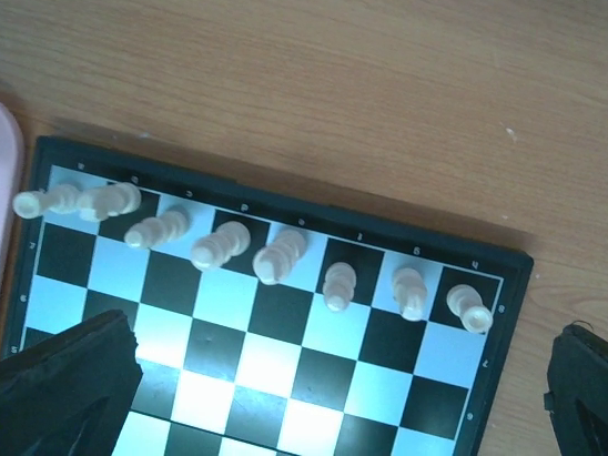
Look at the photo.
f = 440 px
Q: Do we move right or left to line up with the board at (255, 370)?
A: Should be left.
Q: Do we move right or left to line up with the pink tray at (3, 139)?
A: Should be left.
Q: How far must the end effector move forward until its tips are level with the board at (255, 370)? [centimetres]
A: The board at (255, 370) is 10.2 centimetres ahead.
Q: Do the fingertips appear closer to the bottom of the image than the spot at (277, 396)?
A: No.
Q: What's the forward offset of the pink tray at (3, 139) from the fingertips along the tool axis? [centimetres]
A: 16.7 centimetres in the pointing direction.
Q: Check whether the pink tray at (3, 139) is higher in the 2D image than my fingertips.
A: Yes.
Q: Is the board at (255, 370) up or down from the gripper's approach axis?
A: Shift down.
